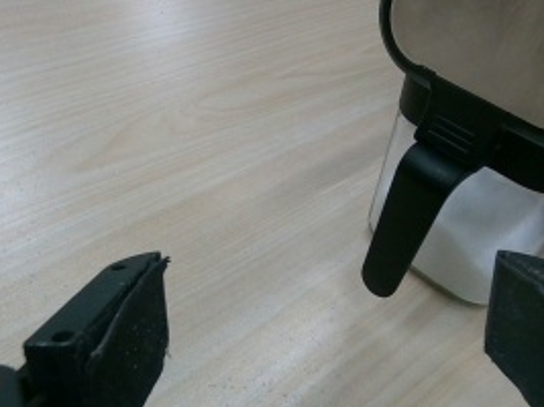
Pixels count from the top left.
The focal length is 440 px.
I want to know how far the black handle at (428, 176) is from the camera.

approximately 13cm

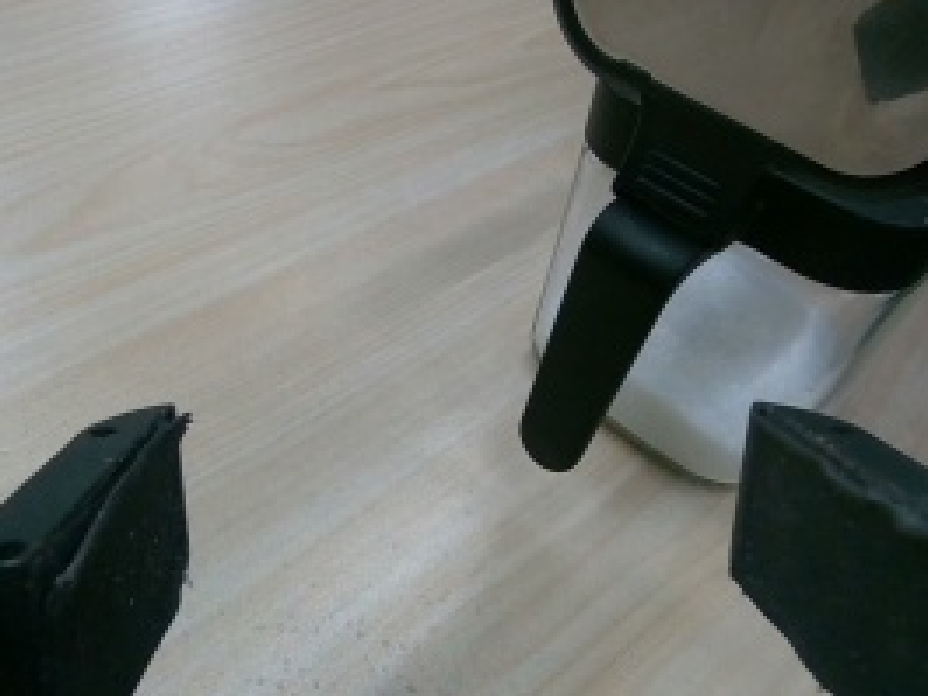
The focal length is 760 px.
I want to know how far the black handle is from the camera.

approximately 13cm

